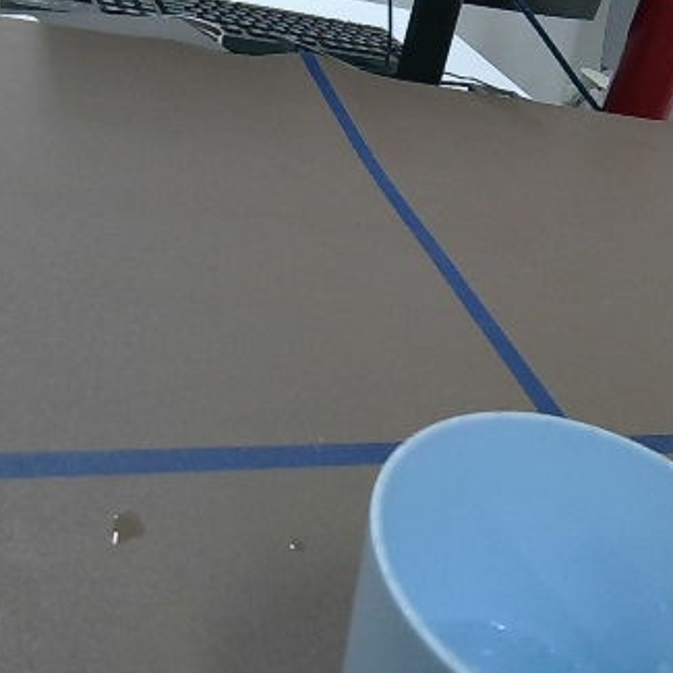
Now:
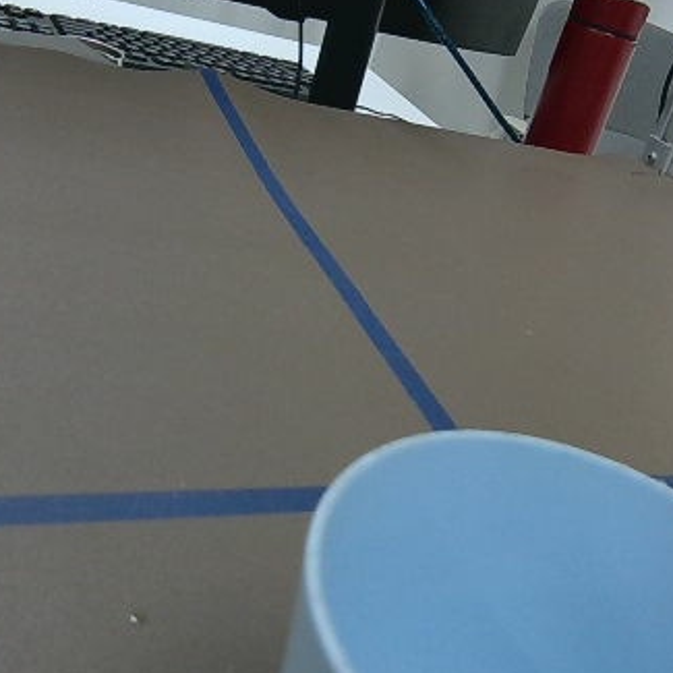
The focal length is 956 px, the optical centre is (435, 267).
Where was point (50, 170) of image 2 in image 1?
[182, 160]
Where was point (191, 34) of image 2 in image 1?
[279, 2]
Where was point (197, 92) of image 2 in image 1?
[300, 77]
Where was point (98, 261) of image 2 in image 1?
[232, 244]
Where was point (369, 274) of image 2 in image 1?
[464, 249]
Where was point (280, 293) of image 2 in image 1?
[387, 269]
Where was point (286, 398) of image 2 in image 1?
[399, 365]
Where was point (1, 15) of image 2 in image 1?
out of view
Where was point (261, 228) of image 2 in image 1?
[367, 208]
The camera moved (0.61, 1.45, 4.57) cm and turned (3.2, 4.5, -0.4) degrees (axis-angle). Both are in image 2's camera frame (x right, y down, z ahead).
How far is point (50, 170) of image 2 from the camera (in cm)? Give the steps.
Match in image 1: (182, 160)
Lens distortion: small
Corrected for the turn = (182, 160) rotated by (-3.2, -4.5, 0.4) degrees = (102, 210)
Shift in x = 102 - 50 = 52 px
Pixels from centre = 102 - 435 = -333 px
Depth = (focal length × move right - pixels from centre × move ahead) / shift = (956 × 0.61 - (-333) × 4.57) / 52 = (583.16 - (-1521.81)) / 52 = 2104.97 / 52 = 40.5 cm
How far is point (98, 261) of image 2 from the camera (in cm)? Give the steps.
Match in image 1: (232, 244)
Lens distortion: small
Corrected for the turn = (232, 244) rotated by (-3.2, -4.5, 0.4) degrees = (152, 296)
Shift in x = 152 - 98 = 54 px
Pixels from centre = 152 - 435 = -283 px
Depth = (focal length × move right - pixels from centre × move ahead) / shift = (956 × 0.61 - (-283) × 4.57) / 54 = (583.16 - (-1293.31)) / 54 = 1876.47 / 54 = 34.7 cm
